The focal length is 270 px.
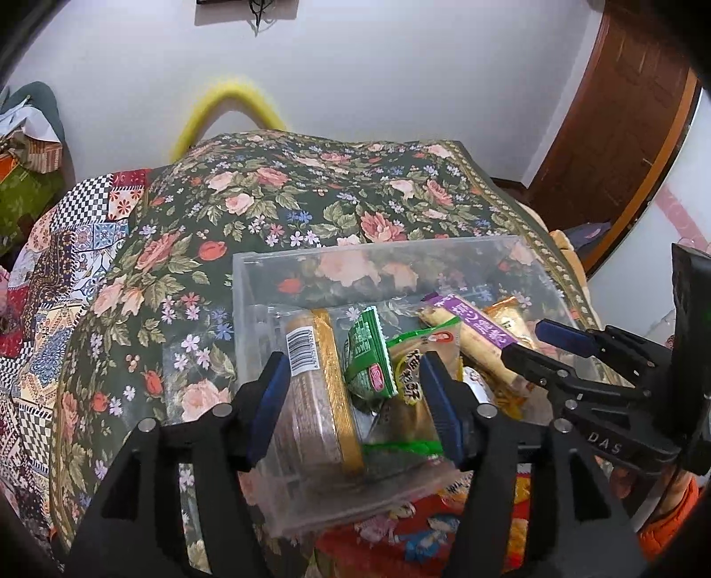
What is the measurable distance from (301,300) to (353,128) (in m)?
1.29

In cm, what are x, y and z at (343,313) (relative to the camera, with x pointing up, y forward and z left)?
(-2.3, 24.1, 1.2)

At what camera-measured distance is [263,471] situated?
98 mm

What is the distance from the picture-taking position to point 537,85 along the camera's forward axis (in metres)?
1.13

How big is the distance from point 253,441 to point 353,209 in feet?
0.92

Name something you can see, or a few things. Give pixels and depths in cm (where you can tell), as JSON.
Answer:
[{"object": "clear plastic bin", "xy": [248, 284]}, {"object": "gold strip", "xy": [336, 391], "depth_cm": 16.2}, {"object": "purple-labelled roll pack", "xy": [471, 325], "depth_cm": 20.8}, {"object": "floral bedspread", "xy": [311, 199], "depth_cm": 30.2}, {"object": "small green packet", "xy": [369, 356], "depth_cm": 15.5}, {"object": "wooden door", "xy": [622, 111]}]

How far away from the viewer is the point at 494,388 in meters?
0.19

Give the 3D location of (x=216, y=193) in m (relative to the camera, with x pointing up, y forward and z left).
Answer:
(0.115, 0.291, 0.173)

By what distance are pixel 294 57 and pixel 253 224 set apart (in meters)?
1.08

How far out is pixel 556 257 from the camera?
1.118 feet

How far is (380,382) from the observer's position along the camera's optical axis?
0.476ft

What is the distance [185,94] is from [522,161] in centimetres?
227.2

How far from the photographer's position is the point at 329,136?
122.4 centimetres

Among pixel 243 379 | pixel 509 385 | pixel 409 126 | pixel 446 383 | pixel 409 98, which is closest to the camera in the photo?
pixel 446 383

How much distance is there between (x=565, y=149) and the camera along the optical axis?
1.38 m

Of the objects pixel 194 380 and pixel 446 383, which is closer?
pixel 446 383

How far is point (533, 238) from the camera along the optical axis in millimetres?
367

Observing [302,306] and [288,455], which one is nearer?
[288,455]
